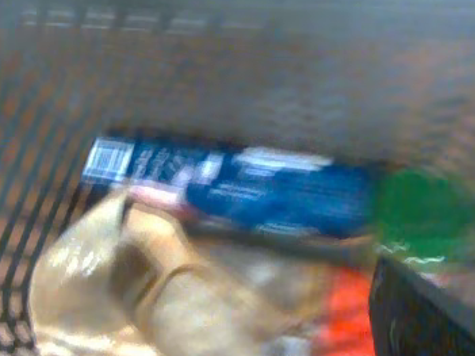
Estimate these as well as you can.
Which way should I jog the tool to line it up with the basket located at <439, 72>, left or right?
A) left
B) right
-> B)
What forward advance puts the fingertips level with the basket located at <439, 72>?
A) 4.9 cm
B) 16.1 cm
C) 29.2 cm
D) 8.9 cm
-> B)
